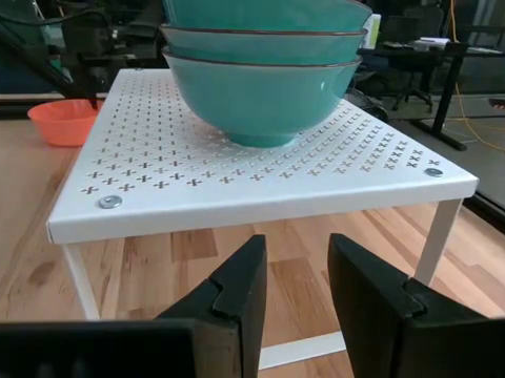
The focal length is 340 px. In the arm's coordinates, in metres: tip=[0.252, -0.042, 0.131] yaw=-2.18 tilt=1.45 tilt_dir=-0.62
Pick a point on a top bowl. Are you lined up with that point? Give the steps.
Top bowl: at (242, 15)
Where the gripper would land if it went straight down: below the image
Offset right in the image ≈ -0.025 m
Offset up in the image ≈ 0.084 m
Image right, in the arm's axes = (cos(yaw), sin(yaw)) = (cos(-2.18), sin(-2.18)) = (-0.572, -0.820)
Image up, in the arm's axes = (-sin(yaw), cos(yaw)) = (0.820, -0.572)
Move = offset right * image right + offset up * image up = -0.025 * (-0.572, -0.820) + 0.084 * (0.820, -0.572) = (0.083, -0.028) m
Target = tip + move = (0.252, -0.042) + (0.083, -0.028) = (0.335, -0.070) m
Distance to move = sqrt(0.083^2 + (-0.028)^2) = 0.088 m
Lined up (within 0.02 m)? 0.088 >= 0.02, so no
